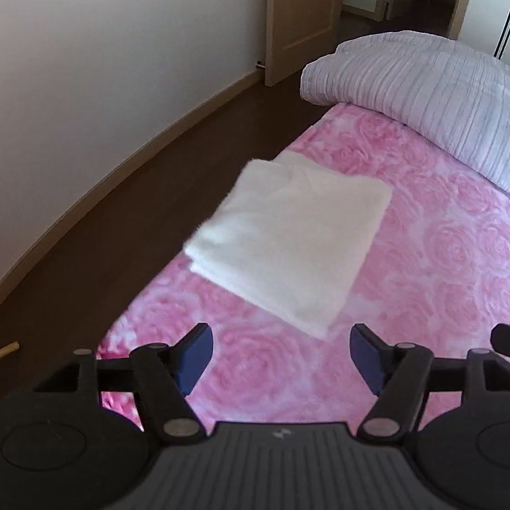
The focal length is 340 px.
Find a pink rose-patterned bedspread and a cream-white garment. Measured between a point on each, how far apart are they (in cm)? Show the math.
Pink rose-patterned bedspread: at (459, 259), depth ≈ 59.9 cm
Cream-white garment: at (289, 239), depth ≈ 57.1 cm
Difference in the image plane ≈ 33.6 cm
Depth difference = 59.9 - 57.1 = 2.8 cm
Straight-line distance = sqrt(difference in the image plane^2 + depth difference^2) = sqrt(33.6^2 + 2.8^2) = 33.7 cm
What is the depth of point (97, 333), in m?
1.093
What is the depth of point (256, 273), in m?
0.534
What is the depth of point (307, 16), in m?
1.829
